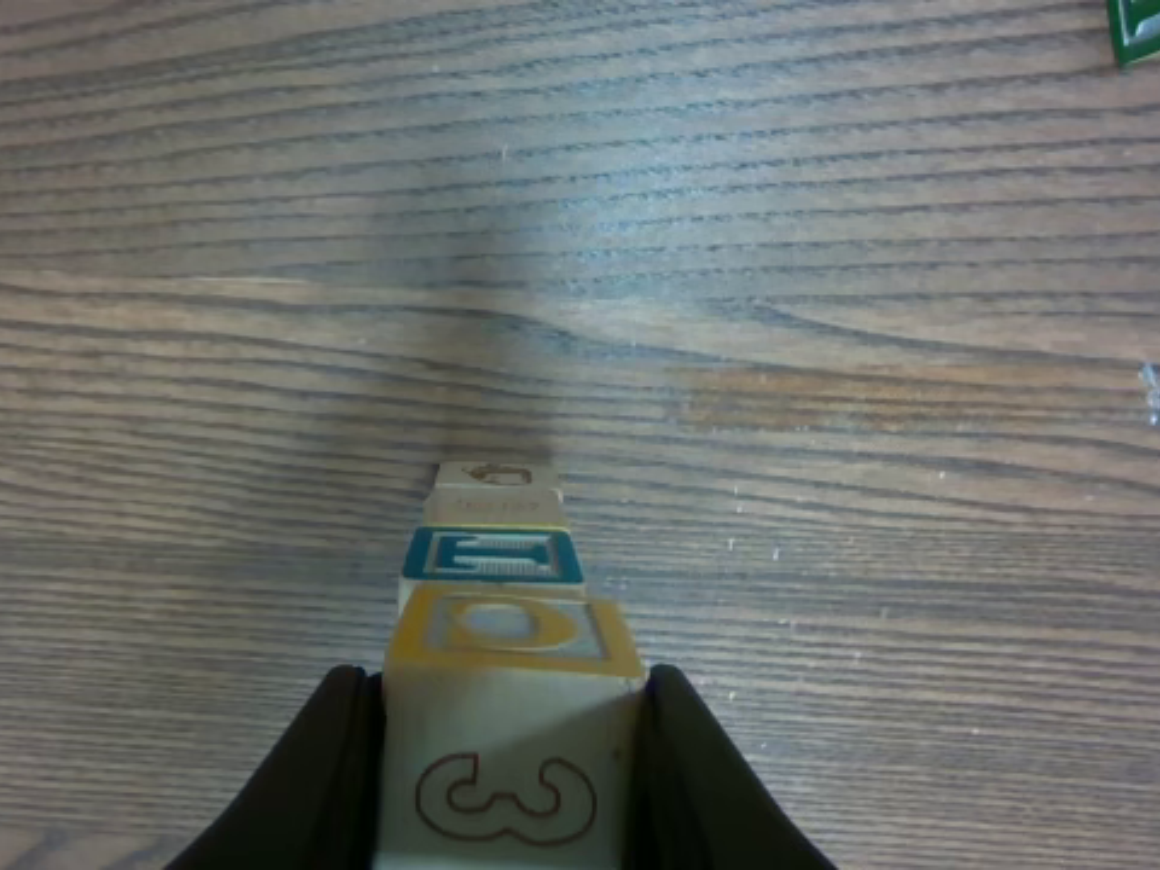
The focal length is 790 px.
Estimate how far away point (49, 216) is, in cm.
20.3
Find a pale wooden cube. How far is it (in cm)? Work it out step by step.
Location: (515, 673)
Edge pixels: (387, 725), (630, 737)
Apparent size = sqrt((630 - 387)^2 + (737 - 725)^2) = 243 px
True size: about 2.6 cm
Depth = focal length * true size / apparent size = 790 * 2.6 / 243 = 8.5 cm
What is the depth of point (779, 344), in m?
0.206
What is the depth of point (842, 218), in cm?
20.1
